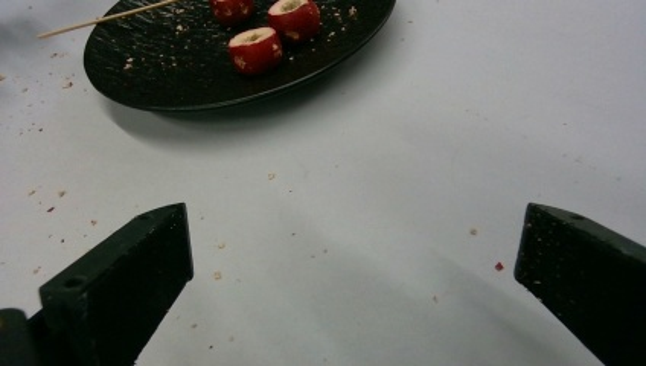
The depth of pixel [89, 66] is 8.0 inches.
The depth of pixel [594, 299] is 2.7 inches.
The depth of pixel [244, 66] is 7.1 inches.
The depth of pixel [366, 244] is 5.2 inches.
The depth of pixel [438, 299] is 4.6 inches.
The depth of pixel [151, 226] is 2.9 inches.
